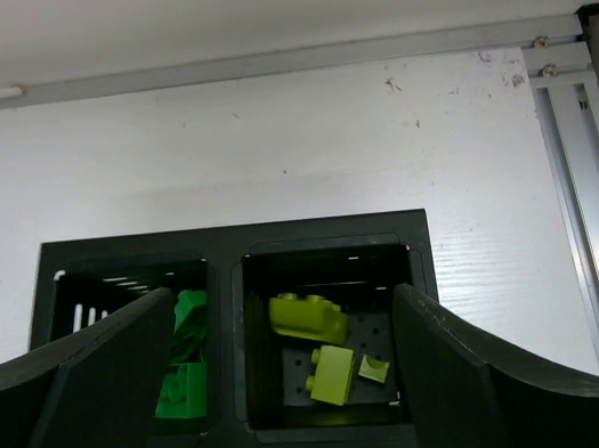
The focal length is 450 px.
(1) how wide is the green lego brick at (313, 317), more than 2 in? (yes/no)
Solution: No.
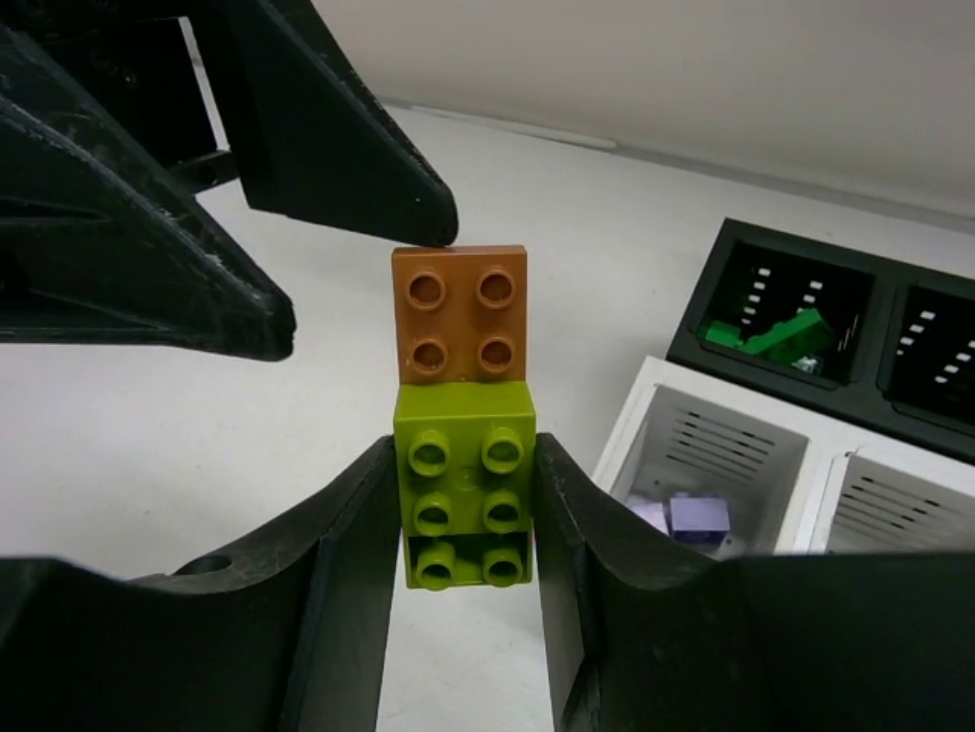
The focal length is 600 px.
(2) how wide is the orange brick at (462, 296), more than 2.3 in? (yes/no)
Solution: No.
